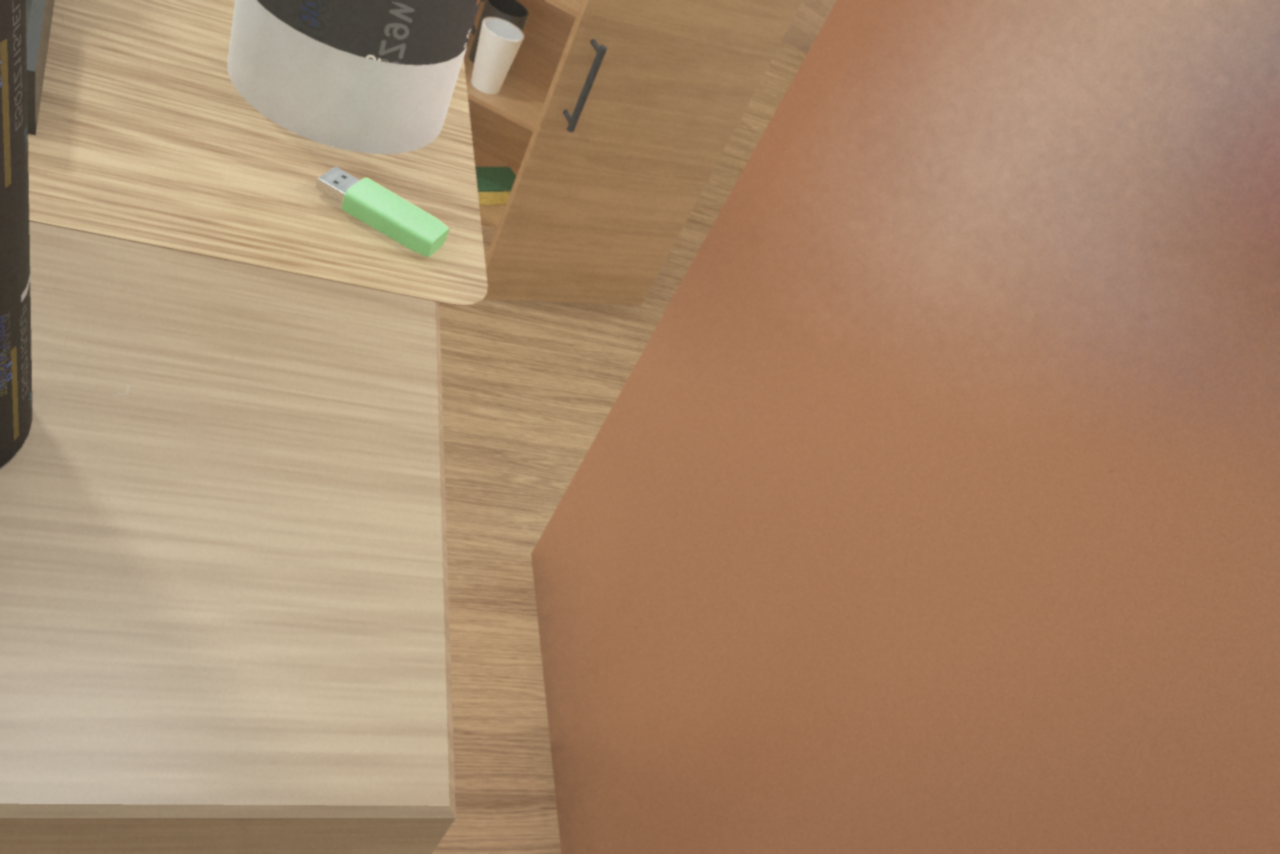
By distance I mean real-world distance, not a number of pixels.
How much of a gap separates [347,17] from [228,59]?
0.07 m

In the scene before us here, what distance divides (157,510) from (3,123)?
0.343ft

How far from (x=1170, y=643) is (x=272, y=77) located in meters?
0.45

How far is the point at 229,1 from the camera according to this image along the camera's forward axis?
0.42 metres

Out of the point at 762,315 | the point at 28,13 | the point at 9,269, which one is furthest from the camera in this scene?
the point at 762,315

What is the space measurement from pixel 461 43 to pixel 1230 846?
0.45 m

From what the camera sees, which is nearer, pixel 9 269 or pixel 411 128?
pixel 9 269

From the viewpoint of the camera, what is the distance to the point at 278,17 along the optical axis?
35.2 centimetres

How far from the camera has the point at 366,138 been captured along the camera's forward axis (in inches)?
15.11

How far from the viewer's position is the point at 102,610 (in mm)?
226

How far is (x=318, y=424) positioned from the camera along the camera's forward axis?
0.29m

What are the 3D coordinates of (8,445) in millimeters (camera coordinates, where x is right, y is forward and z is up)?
(-150, 232, -4)

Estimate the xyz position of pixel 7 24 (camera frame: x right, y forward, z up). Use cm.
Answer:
(-10.8, 16.7, 6.9)

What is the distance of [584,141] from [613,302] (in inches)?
14.29

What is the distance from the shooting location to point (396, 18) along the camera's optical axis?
0.35 meters

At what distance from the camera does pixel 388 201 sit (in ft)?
1.17

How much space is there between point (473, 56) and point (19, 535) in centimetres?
161.2

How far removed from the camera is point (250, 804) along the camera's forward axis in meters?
0.21

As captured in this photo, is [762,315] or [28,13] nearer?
[28,13]

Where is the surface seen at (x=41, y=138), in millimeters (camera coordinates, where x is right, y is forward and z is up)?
(-196, 322, 95)

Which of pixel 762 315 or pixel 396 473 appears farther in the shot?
pixel 762 315

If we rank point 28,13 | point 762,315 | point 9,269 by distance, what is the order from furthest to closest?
point 762,315 → point 28,13 → point 9,269

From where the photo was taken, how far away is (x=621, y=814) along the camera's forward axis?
3.038 feet
